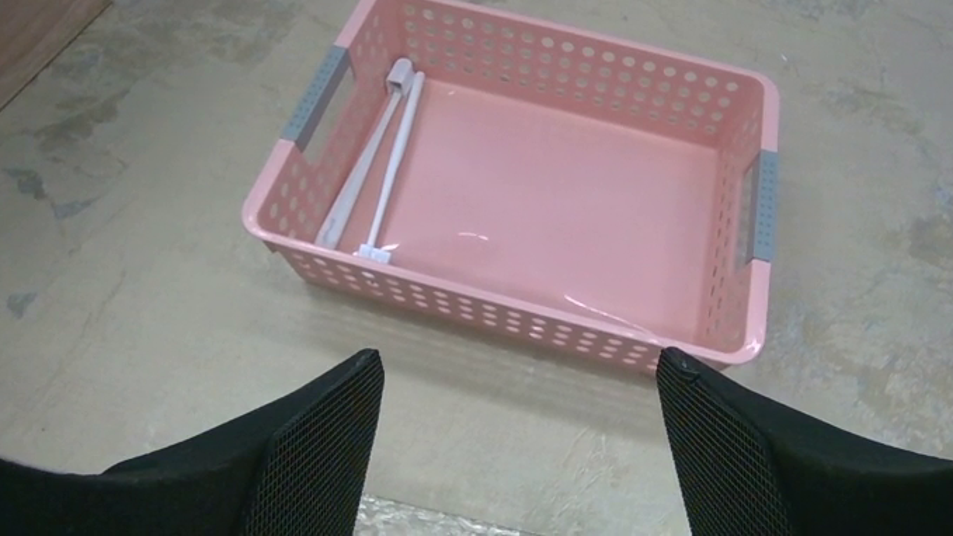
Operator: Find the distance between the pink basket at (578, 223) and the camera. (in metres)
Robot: 0.443 metres
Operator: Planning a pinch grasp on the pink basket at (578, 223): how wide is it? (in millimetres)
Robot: 295 millimetres
